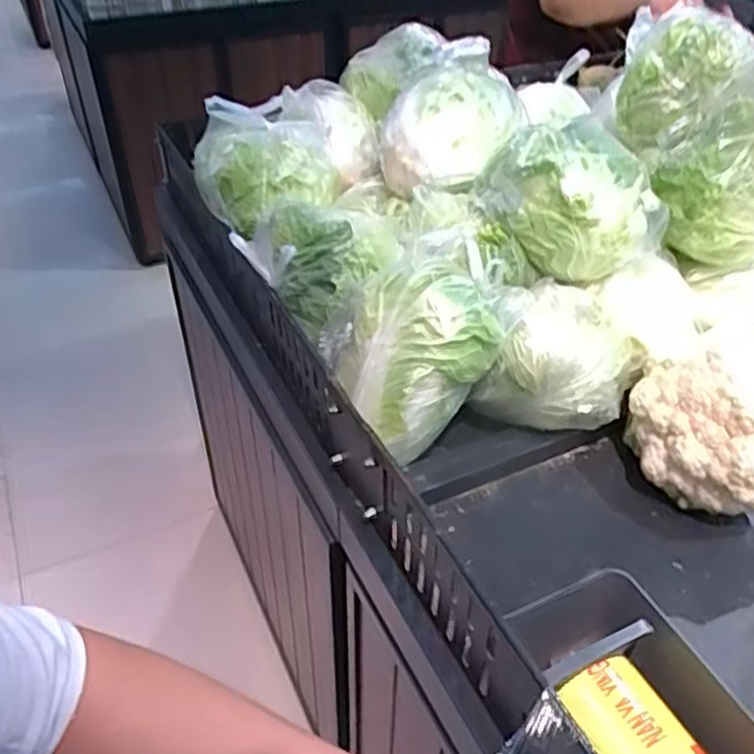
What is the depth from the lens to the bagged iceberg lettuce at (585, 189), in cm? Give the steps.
Opposite edges: (521, 129), (626, 265)
Real size across the line of sight ≈ 19.2 cm
Size in the image = √((626 − 521)² + (265 − 129)²) = 172 px
Focal length ≈ 710 px
Distance from the camera = focal length × real size ÷ size in the image = 710 × 19.2 ÷ 172 = 79.3 cm
